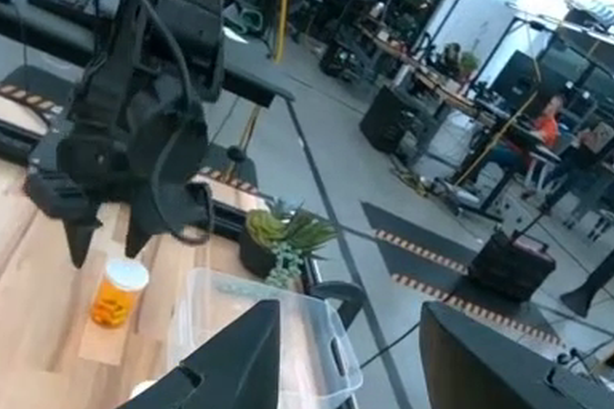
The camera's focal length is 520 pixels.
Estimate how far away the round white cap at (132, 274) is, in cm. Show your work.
True size ≈ 4.1 cm
Opposite edges: (106, 274), (147, 274)
Size in the image = 147 − 106 = 41 px
Distance from the camera = focal length × true size / size in the image = 520 × 4.1 / 41 = 52.0 cm
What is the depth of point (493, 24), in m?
5.516
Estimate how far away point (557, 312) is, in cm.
410.6
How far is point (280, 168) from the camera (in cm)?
367.1
